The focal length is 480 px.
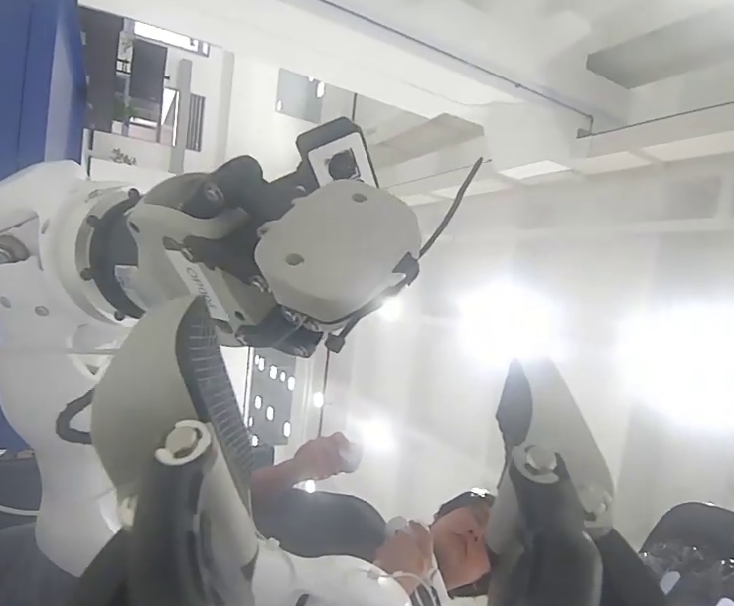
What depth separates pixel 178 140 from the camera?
653.5 centimetres

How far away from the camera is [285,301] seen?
0.15 metres

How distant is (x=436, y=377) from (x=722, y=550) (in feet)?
18.98

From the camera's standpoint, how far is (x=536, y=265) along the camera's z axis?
5515 millimetres

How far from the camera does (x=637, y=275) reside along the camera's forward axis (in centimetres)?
466.8

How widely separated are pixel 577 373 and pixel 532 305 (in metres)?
0.93

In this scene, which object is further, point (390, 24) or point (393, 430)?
point (393, 430)

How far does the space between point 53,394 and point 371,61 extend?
17.496 ft

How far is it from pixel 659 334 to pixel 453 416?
2.45 m

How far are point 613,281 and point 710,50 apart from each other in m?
2.20

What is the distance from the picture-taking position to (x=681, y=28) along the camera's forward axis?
4206mm

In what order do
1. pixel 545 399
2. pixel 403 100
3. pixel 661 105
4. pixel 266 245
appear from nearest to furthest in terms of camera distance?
pixel 545 399, pixel 266 245, pixel 661 105, pixel 403 100

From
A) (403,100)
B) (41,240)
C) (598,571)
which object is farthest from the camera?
(403,100)

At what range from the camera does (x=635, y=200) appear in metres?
4.83

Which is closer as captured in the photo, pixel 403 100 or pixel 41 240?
pixel 41 240

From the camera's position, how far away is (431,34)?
193.55 inches

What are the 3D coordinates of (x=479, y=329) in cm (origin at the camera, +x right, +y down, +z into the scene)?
(135.7, 31.9, 573.3)

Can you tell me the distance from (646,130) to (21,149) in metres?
5.23

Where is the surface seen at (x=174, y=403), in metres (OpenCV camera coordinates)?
(-0.040, 0.021, 0.096)

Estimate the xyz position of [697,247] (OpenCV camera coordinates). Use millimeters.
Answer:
(3028, -509, 4289)

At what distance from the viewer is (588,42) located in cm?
483.3

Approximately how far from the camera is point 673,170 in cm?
458.8

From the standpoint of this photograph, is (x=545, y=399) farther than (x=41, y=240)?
No
